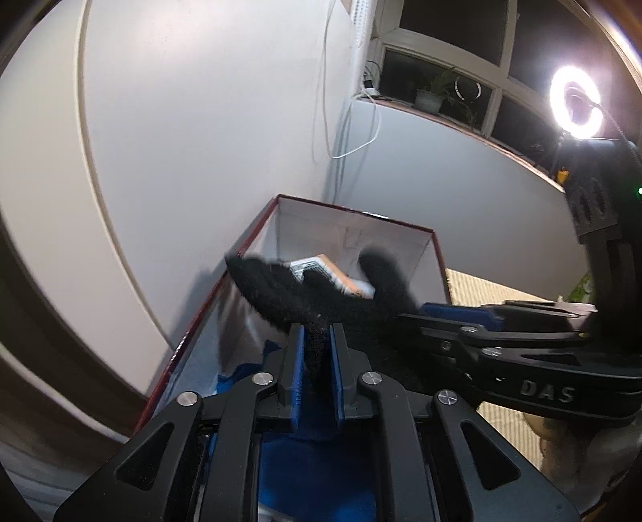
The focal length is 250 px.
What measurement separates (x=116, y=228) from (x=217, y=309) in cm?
11.0

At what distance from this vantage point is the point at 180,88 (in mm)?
82

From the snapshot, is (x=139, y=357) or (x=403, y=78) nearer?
(x=139, y=357)

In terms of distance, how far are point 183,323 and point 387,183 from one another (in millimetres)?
614

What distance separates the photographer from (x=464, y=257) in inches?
27.42

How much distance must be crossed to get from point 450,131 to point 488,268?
472 mm

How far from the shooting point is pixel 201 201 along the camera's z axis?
0.138 m

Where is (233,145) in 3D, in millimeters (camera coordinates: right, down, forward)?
(-58, -85, 151)

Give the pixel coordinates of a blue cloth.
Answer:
(241, 373)

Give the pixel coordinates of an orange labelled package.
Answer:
(338, 275)

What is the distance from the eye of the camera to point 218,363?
0.621 ft

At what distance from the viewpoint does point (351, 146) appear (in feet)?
1.918

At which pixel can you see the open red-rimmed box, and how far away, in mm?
(351, 214), 263 mm

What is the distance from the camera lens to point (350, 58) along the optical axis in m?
0.405

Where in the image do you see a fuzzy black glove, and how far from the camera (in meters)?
(288, 297), 0.142 meters

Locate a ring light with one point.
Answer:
(578,102)

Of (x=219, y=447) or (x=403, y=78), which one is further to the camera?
(x=403, y=78)

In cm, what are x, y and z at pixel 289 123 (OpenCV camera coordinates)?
(-2.9, -15.7, 23.6)

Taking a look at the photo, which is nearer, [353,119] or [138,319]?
[138,319]

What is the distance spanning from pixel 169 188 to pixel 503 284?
97.0 cm

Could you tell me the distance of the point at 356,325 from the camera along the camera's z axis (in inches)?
5.68

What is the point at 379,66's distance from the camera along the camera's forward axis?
2.960ft
